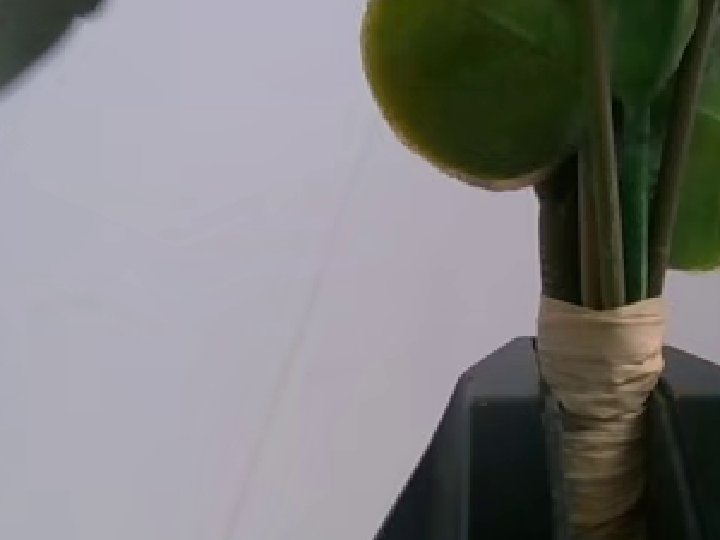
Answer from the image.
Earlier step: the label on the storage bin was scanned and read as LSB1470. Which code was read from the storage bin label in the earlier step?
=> LSB1470
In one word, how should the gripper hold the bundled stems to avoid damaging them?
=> Gently
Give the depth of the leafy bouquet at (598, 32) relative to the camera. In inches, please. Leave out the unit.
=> 3.2
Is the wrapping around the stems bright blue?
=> No, the wrapping around the stems is beige.
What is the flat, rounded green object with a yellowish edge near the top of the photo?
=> A leaf
